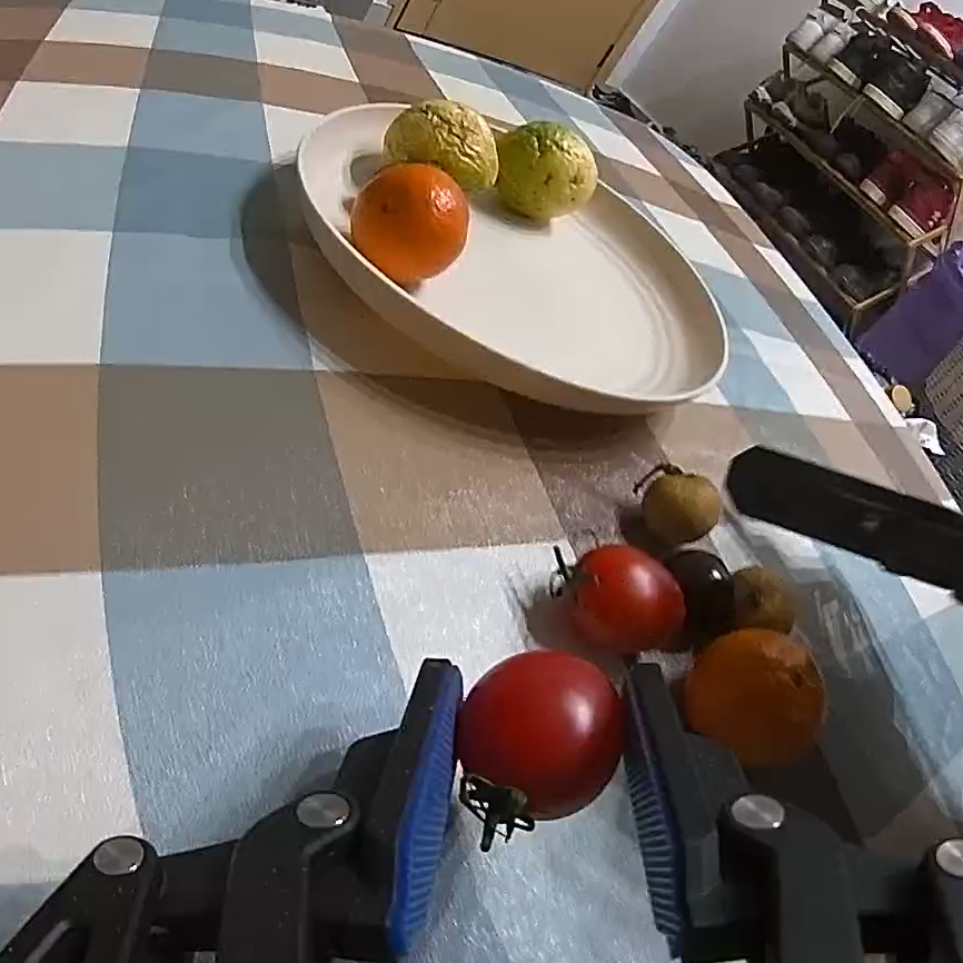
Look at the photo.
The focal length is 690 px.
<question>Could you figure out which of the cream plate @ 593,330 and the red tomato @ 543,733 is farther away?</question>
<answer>The more distant is the cream plate.</answer>
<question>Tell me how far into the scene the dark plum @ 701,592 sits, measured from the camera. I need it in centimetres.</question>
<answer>The depth is 19.6 cm.</answer>
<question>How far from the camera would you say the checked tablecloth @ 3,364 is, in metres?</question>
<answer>Looks like 0.138 m.</answer>
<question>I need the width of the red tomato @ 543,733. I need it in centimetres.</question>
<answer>2.9 cm wide.</answer>
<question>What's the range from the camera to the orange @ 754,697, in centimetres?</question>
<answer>Its depth is about 16.7 cm.</answer>
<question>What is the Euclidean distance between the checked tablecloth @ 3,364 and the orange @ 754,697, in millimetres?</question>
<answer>Estimated: 219 mm.</answer>
